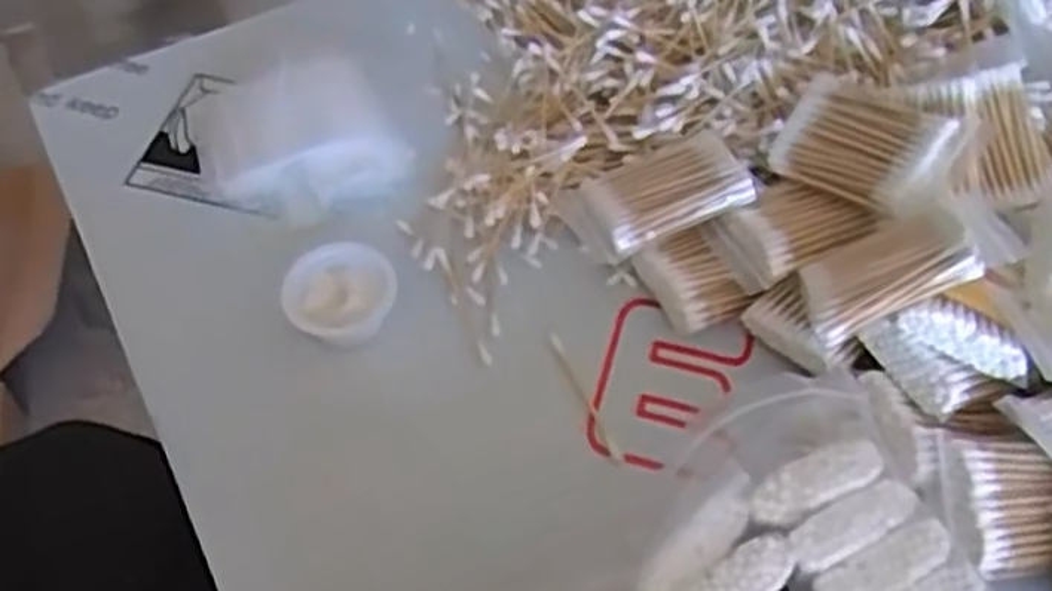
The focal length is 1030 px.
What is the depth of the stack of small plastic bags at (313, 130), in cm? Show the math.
Edge pixels: (205, 180), (385, 109)
True size ≈ 10.9 cm
Apparent size = √((385 - 205)² + (180 - 109)²) = 193 px
Distance from the camera = focal length · true size / apparent size = 1030 · 10.9 / 193 = 58.2 cm
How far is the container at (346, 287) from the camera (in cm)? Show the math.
Edge pixels: (280, 293), (397, 293)
True size ≈ 5.8 cm
Apparent size = 397 - 280 = 117 px
Distance from the camera = focal length · true size / apparent size = 1030 · 5.8 / 117 = 51.1 cm
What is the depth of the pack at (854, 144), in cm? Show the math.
Edge pixels: (788, 117), (946, 177)
True size ≈ 8.3 cm
Apparent size = √((946 - 788)² + (177 - 117)²) = 169 px
Distance from the camera = focal length · true size / apparent size = 1030 · 8.3 / 169 = 50.6 cm
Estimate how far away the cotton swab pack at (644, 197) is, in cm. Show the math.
Edge pixels: (576, 235), (739, 160)
True size ≈ 9.2 cm
Apparent size = √((739 - 576)² + (235 - 160)²) = 179 px
Distance from the camera = focal length · true size / apparent size = 1030 · 9.2 / 179 = 52.9 cm
